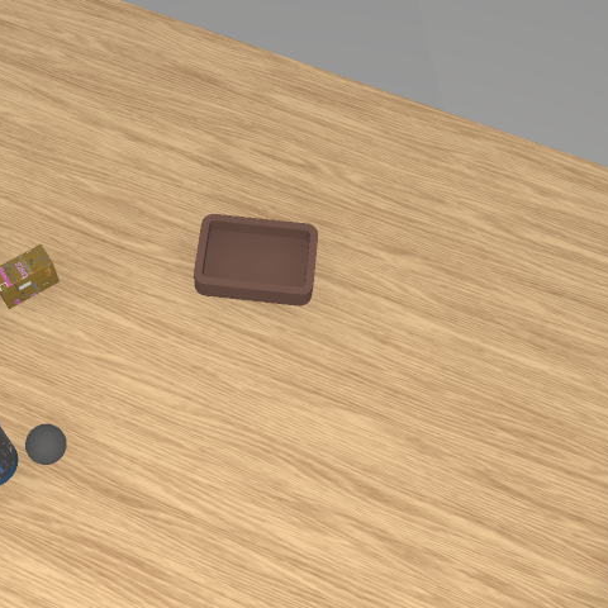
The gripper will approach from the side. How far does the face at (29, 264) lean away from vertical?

90 deg

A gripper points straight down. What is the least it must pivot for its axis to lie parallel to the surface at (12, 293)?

0 deg

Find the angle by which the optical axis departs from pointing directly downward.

27 deg

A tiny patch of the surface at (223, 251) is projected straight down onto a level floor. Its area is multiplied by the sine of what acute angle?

90 deg

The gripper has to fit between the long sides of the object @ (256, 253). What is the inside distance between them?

7.0cm

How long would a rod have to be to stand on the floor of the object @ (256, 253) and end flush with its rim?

1.9cm

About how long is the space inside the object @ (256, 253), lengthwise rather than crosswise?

11.0cm

